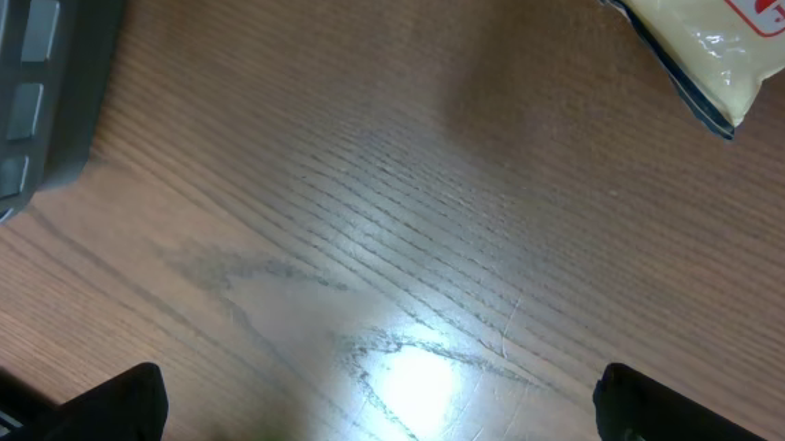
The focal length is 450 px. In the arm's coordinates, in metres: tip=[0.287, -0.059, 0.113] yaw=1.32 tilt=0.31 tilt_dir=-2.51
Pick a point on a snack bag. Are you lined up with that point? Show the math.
Snack bag: pixel (726, 33)
Where the gripper would land: (435, 240)
Gap right in the image ≈ 0.086 m
Gap up in the image ≈ 0.082 m
Image right, in the arm's axes = (cos(yaw), sin(yaw)) = (cos(1.32), sin(1.32)) = (0.248, 0.969)
Image up, in the arm's axes = (-sin(yaw), cos(yaw)) = (-0.969, 0.248)
Move = gap right · image right + gap up · image up = 0.086 · (0.248, 0.969) + 0.082 · (-0.969, 0.248) = (-0.058, 0.104) m
New position = tip + move = (0.287, -0.059) + (-0.058, 0.104) = (0.229, 0.045) m
Length of the move = √((-0.058)² + 0.104²) = 0.119 m
Lined up (within 0.02 m)? 0.119 ≥ 0.02, so no
